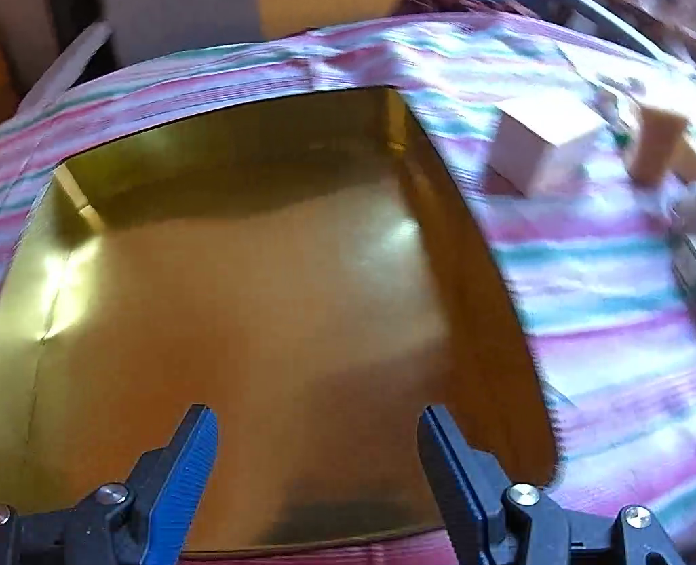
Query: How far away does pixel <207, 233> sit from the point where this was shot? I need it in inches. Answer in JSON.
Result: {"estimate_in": 10.7}
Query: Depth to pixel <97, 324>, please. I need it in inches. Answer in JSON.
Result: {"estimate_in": 9.1}
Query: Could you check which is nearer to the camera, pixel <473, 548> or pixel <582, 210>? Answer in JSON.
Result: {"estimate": "pixel <473, 548>"}
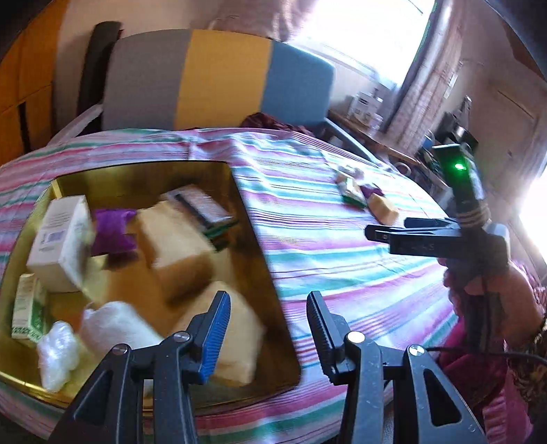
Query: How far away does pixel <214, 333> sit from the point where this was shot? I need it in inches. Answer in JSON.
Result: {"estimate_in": 3.3}
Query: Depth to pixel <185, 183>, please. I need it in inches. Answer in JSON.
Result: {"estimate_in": 11.0}
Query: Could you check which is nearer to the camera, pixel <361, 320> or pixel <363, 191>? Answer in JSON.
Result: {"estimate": "pixel <361, 320>"}
